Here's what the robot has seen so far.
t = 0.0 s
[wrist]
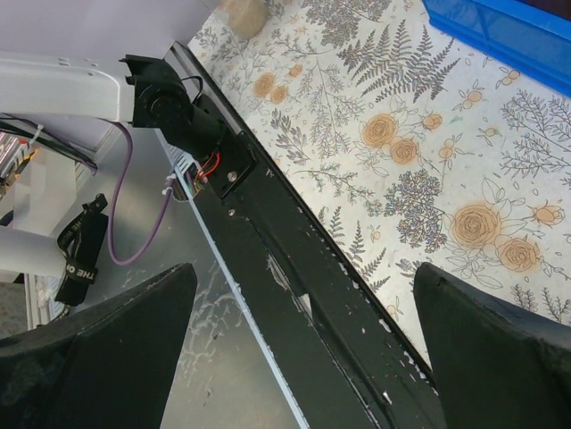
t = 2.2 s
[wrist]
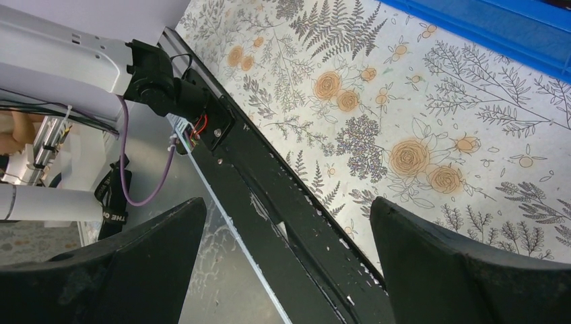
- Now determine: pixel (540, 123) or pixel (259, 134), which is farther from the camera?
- Pixel (259, 134).
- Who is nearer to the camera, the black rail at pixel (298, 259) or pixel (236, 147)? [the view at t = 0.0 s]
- The black rail at pixel (298, 259).
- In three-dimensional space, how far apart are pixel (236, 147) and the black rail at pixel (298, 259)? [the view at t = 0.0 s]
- 19.6cm.
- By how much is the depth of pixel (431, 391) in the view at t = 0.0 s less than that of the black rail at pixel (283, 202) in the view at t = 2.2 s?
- 8.9cm.
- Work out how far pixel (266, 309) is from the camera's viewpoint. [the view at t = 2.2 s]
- 37.6cm.
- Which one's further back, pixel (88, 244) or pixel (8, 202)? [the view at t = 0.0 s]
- Pixel (8, 202).
